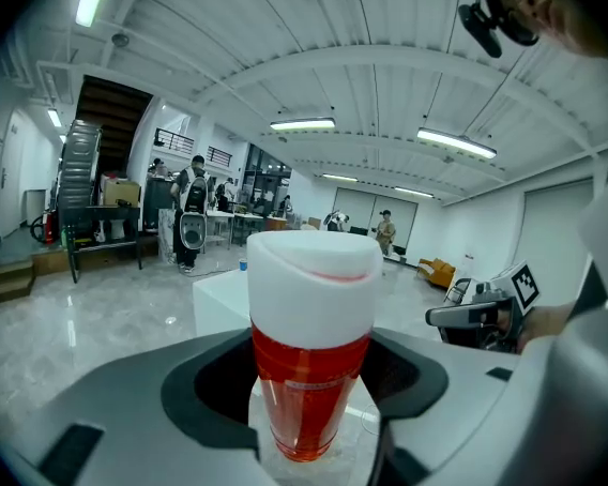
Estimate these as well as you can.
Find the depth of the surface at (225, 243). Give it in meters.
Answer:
3.907 meters.
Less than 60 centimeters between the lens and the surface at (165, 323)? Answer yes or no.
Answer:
No.
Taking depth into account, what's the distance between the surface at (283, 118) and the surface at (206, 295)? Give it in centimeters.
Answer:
343.8 centimeters.
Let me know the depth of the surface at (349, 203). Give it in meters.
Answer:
5.211 meters.
